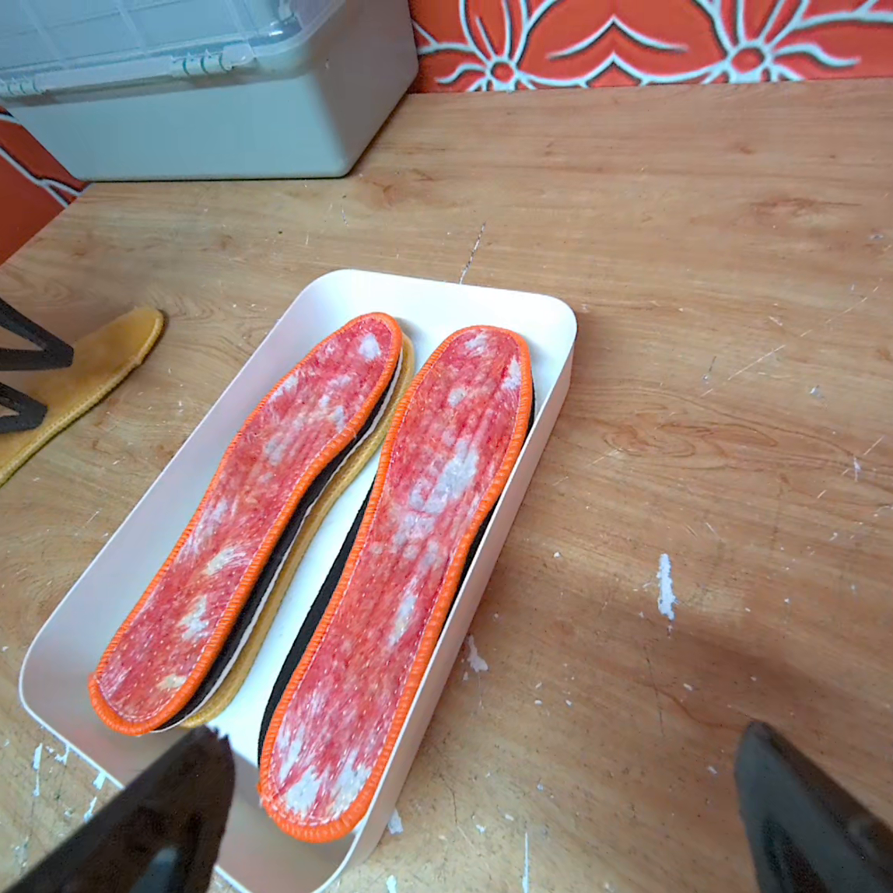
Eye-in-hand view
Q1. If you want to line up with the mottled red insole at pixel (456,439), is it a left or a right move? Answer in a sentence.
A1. Aligning the TCP with the mottled red insole at pixel (456,439) requires a shift to the left.

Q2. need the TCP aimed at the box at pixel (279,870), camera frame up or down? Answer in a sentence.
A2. In this camera frame, the fingers aim at the box at pixel (279,870) once they move down.

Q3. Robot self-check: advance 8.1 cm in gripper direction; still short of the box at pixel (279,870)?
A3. No

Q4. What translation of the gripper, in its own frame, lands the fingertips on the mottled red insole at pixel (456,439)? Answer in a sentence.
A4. You'd move 1.4 cm to the left, 2.4 cm down and 18.0 cm forward.

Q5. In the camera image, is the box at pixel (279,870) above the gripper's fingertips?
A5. No.

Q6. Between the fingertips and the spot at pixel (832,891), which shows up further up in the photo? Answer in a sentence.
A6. The fingertips are further up in the photo.

